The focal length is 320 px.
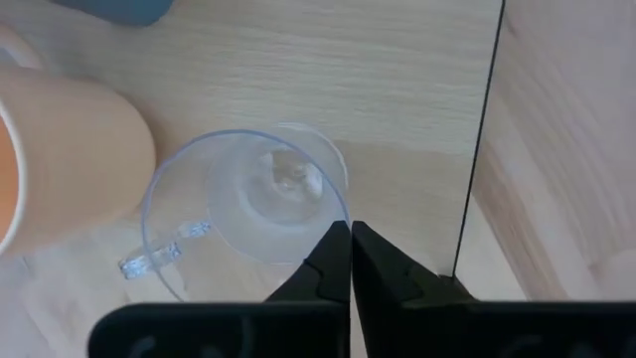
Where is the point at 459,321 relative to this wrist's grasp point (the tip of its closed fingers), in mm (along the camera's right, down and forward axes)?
(7, -2, -71)

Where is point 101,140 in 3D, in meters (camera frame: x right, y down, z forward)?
(-0.099, -0.019, 0.145)

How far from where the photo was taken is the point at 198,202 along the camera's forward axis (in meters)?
0.195

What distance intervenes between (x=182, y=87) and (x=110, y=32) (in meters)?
0.054

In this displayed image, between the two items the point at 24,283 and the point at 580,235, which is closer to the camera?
the point at 580,235

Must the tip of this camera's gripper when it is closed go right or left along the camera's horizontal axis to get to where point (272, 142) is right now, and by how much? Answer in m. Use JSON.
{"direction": "left", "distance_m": 0.037}

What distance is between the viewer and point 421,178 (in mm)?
180

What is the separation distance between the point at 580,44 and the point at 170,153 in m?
0.266

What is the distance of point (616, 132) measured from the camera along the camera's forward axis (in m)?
0.207

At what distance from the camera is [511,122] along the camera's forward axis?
214mm

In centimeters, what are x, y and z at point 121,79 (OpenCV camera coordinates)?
(-11.9, -6.2, 19.1)

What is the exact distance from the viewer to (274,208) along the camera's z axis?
190mm

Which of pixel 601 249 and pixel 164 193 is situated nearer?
pixel 164 193

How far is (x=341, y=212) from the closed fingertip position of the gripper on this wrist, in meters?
0.076

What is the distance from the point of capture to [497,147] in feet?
0.711

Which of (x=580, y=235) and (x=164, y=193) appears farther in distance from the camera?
(x=580, y=235)

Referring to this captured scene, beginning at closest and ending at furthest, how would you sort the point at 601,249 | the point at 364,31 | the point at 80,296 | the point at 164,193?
the point at 364,31 → the point at 164,193 → the point at 601,249 → the point at 80,296

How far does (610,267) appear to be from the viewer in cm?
21.9

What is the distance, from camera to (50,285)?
10.55 inches

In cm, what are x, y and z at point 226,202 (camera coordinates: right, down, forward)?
(-5.6, 1.2, 19.2)

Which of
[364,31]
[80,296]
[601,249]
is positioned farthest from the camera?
[80,296]

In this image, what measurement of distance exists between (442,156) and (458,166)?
10 mm

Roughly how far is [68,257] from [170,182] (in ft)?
0.488

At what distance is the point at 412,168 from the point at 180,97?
0.141 meters

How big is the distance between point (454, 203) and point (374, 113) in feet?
0.221

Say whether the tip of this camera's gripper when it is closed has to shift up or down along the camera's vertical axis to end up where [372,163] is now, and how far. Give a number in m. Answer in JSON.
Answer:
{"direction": "up", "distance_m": 0.030}

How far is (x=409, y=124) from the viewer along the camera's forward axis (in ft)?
0.582
